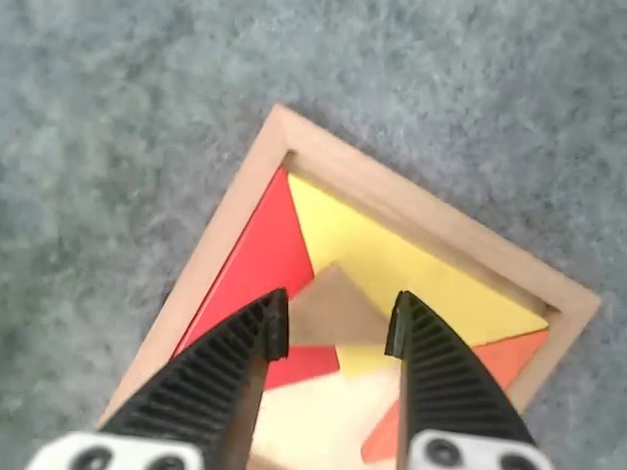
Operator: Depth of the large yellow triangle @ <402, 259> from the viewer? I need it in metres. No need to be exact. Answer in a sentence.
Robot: From where the picture was taken, the large yellow triangle @ <402, 259> is about 0.14 metres away.
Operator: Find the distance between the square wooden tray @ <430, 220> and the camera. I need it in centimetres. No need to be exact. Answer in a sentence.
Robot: Along the camera's viewing axis, the square wooden tray @ <430, 220> is 14 centimetres out.
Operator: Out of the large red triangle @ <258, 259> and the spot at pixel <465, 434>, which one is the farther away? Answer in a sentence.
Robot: Measured from the camera, the farther of the large red triangle @ <258, 259> and the spot at pixel <465, 434> is the large red triangle @ <258, 259>.
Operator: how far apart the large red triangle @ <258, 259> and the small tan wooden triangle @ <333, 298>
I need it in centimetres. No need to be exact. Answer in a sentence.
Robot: A straight line from the large red triangle @ <258, 259> to the small tan wooden triangle @ <333, 298> would be 3 centimetres long.
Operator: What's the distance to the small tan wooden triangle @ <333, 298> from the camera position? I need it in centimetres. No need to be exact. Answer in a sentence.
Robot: The small tan wooden triangle @ <333, 298> appears at a camera distance of 15 centimetres.
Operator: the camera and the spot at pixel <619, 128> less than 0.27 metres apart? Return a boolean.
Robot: true
